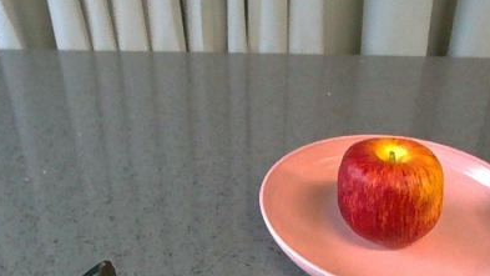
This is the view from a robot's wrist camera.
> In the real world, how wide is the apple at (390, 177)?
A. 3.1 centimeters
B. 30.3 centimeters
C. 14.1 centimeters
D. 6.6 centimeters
D.
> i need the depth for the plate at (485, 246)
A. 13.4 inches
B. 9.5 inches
A.
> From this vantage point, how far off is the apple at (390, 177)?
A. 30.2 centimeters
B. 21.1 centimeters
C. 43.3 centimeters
A.
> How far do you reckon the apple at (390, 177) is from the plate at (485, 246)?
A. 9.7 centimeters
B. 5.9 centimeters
A.
